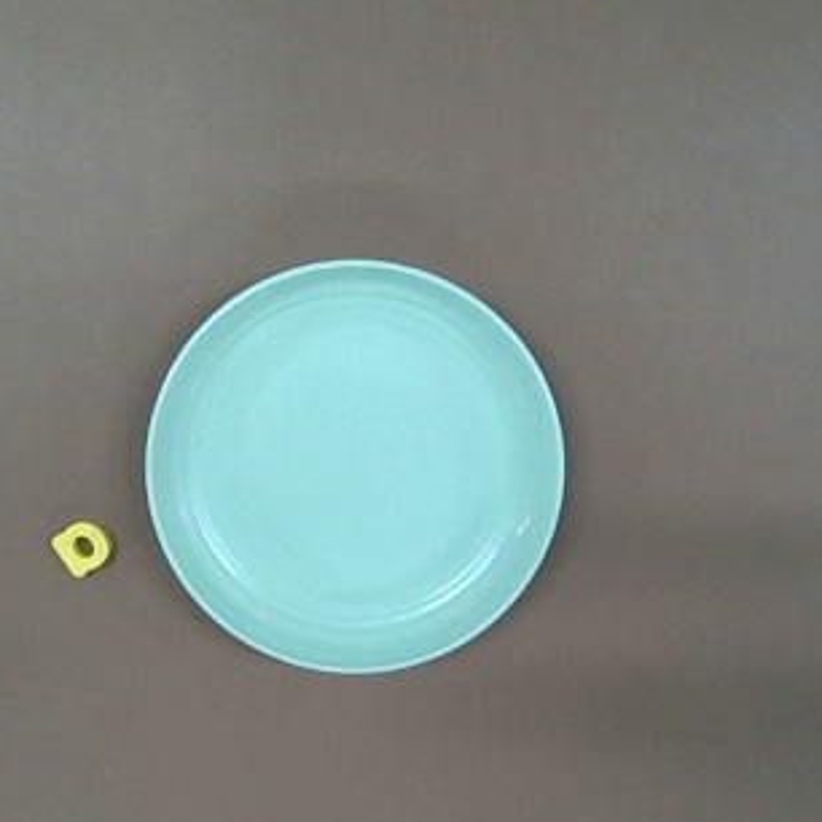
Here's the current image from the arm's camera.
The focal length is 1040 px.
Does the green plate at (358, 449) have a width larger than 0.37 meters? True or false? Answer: false
